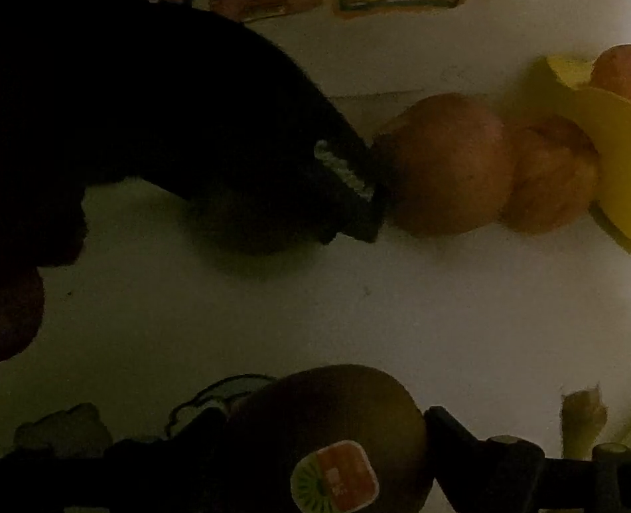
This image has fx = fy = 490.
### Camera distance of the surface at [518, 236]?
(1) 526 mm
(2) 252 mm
(2) 252 mm

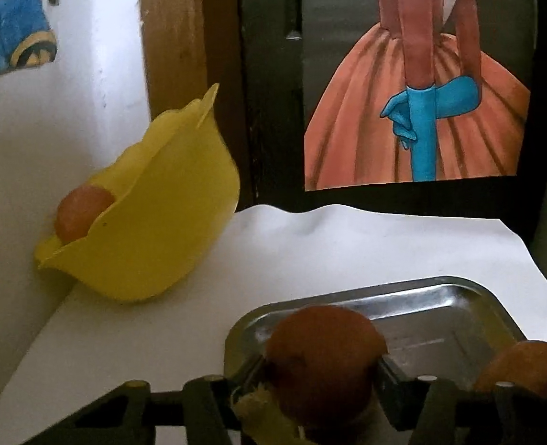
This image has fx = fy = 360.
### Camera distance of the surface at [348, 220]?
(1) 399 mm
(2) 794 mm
(1) 399 mm

